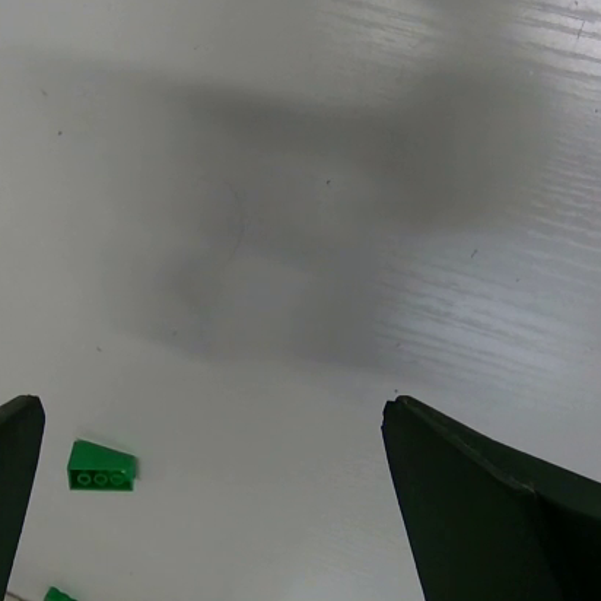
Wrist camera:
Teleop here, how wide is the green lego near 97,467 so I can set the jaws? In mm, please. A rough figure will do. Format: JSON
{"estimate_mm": 20}
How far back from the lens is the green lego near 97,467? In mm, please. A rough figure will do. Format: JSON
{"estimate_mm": 280}
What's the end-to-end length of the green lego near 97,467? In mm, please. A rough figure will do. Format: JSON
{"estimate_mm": 33}
